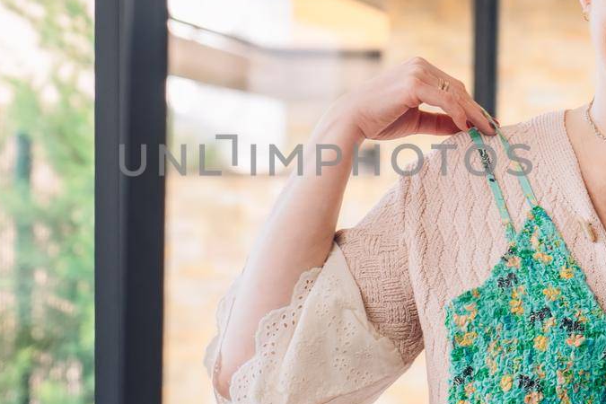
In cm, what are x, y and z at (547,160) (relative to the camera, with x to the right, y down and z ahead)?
(24, -4, 122)

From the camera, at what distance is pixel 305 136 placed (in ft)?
4.15

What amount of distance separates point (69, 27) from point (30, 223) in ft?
0.91

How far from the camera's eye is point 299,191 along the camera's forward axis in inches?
49.8

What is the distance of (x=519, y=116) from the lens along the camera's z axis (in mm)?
1231

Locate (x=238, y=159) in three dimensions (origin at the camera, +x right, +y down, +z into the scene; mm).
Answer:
(-66, -44, 1269)

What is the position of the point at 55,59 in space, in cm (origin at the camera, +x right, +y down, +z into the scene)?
(-34, -20, 170)

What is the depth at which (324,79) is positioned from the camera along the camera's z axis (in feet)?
4.15

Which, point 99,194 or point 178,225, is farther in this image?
point 99,194

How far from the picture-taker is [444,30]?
1234mm

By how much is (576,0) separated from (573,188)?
0.61ft

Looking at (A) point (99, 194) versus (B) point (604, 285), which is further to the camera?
(A) point (99, 194)

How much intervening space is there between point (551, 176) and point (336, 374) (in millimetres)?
295

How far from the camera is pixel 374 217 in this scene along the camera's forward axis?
1.25 m

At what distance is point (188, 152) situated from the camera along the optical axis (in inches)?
50.0

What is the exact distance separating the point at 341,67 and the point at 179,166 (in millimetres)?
195

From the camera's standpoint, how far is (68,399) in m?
1.70

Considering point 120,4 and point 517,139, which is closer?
point 517,139

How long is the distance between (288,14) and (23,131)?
1.92 feet

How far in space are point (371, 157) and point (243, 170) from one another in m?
0.13

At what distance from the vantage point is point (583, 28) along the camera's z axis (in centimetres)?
121
